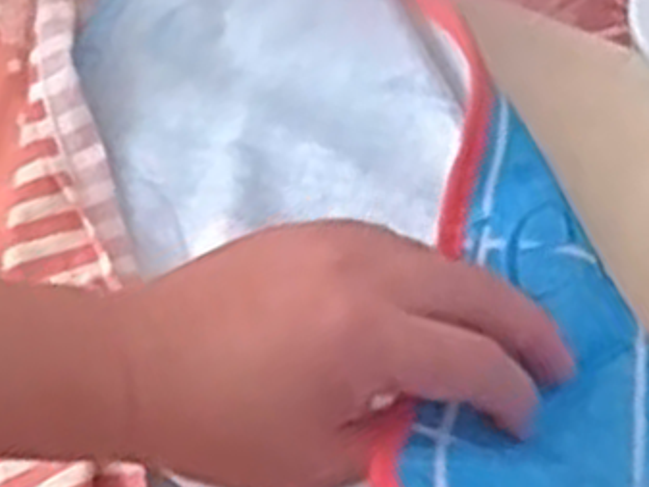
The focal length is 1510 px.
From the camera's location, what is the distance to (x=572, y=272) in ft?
1.77

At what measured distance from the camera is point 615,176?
57.6 centimetres

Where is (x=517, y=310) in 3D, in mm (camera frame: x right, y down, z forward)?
(63, 22, 489)

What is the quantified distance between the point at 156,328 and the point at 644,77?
233 millimetres

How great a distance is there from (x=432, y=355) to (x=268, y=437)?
0.06 metres

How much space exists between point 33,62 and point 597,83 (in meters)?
0.23

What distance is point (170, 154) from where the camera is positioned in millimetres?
610

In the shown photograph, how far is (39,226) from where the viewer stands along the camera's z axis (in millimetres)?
603

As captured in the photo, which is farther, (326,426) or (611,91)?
(611,91)

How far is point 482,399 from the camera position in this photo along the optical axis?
0.48 meters

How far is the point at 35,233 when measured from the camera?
0.60 m

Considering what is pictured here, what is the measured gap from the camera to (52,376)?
460mm

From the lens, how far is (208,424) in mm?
472

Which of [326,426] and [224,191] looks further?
[224,191]

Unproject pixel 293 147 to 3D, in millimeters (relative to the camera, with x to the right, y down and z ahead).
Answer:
(-12, -38, 601)

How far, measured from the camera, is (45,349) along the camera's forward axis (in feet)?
1.50

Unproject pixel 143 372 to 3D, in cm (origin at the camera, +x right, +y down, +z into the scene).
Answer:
(-5.4, 3.9, 46.3)

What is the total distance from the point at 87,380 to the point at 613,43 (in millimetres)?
258

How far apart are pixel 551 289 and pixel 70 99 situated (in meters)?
0.21

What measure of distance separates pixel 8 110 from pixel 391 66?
16.1cm

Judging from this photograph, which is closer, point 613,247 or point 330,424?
point 330,424
